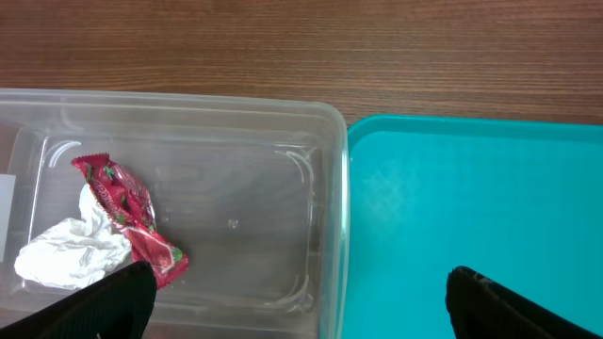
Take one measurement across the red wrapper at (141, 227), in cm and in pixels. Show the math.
Physical size ~ 13.0 cm
Opposite edges: (95, 154), (174, 278)
Size in the image = sqrt((174 - 95)**2 + (278 - 154)**2) = 147 px
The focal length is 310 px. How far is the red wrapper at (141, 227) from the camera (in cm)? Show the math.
Depth = focal length * physical size / size in the image = 310 * 13.0 / 147 = 27.4 cm
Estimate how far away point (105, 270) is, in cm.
25.9
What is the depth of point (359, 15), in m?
0.33
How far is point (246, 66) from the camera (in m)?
0.33
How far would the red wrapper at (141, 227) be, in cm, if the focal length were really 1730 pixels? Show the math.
Depth = focal length * physical size / size in the image = 1730 * 13.0 / 147 = 153.0 cm
